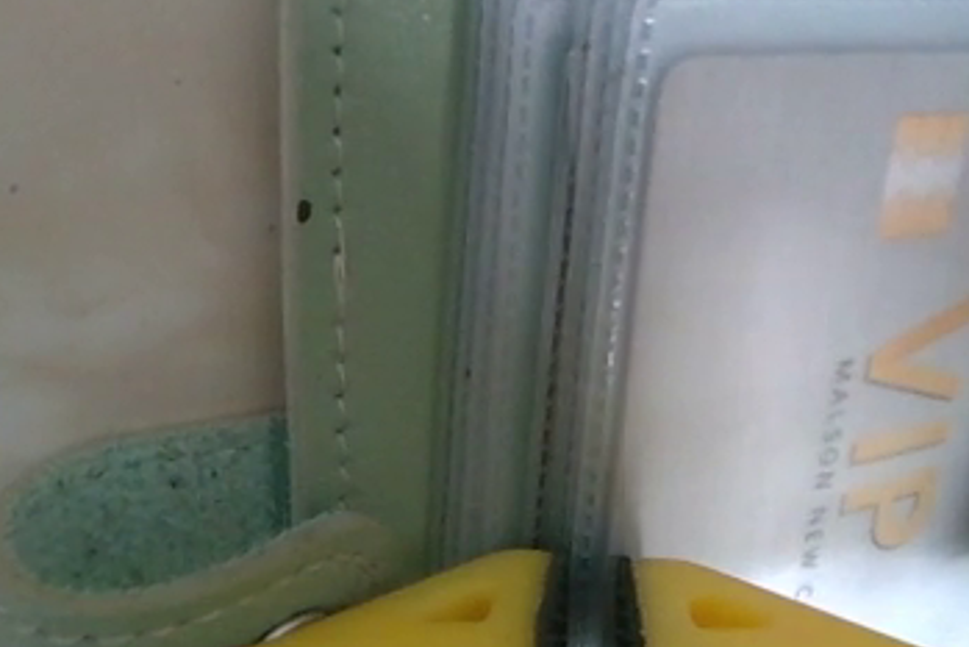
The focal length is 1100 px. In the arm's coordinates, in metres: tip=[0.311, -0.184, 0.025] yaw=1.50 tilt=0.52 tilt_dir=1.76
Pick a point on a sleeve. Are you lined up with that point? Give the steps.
Sleeve: pixel (523, 229)
Where the gripper would land: (593, 607)
Error right in the image ~ -0.007 m
Error up in the image ~ 0.037 m
Image right, in the arm's axes = (cos(yaw), sin(yaw)) = (cos(1.50), sin(1.50)) = (0.071, 0.997)
Image up, in the arm's axes = (-sin(yaw), cos(yaw)) = (-0.997, 0.071)
Move = error right * image right + error up * image up = -0.007 * (0.071, 0.997) + 0.037 * (-0.997, 0.071) = (-0.037, -0.004) m
Goal = tip + move = (0.311, -0.184) + (-0.037, -0.004) = (0.274, -0.188) m
Length of the move = sqrt((-0.037)**2 + (-0.004)**2) = 0.037 m
Lined up (within 0.02 m)? 0.037 >= 0.02, so no
